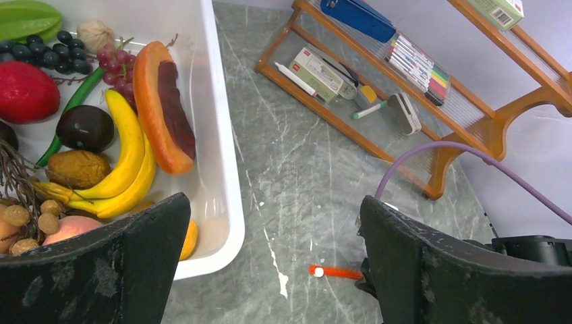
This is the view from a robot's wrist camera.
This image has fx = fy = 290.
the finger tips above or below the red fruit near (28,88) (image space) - below
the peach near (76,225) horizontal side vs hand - left
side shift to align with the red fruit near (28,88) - left 299 millimeters
